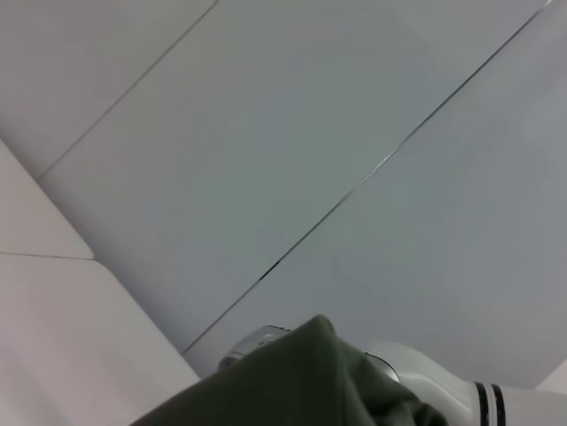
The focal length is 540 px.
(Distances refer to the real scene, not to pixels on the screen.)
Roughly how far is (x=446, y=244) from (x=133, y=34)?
2.081ft

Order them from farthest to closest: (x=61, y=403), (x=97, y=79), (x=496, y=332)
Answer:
(x=97, y=79) → (x=496, y=332) → (x=61, y=403)

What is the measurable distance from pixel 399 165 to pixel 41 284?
1.798 ft

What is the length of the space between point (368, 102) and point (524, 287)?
0.374 metres

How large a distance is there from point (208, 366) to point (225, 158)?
341mm

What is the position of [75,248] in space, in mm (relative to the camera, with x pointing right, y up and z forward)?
(-309, -49, 831)

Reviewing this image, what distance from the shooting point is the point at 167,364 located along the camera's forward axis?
30.53 inches

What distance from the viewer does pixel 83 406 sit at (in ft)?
1.763

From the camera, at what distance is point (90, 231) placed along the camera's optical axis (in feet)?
3.030

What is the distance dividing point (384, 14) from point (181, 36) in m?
0.344

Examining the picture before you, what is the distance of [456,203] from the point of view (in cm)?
84.9

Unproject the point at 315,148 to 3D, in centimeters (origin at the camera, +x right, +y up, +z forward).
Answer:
(6.3, 11.2, 88.7)

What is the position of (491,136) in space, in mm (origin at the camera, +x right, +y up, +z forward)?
(334, 126, 850)

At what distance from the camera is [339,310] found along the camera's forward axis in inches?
33.74

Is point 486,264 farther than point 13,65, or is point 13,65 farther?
point 13,65

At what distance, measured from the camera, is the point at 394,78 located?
2.881 feet

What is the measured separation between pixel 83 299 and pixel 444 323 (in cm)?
52.8

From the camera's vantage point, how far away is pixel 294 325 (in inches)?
33.89

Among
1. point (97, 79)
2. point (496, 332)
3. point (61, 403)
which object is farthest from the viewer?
point (97, 79)

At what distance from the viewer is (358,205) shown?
868 millimetres

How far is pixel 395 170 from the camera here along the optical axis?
86.5 cm

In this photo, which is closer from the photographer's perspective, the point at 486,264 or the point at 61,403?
the point at 61,403
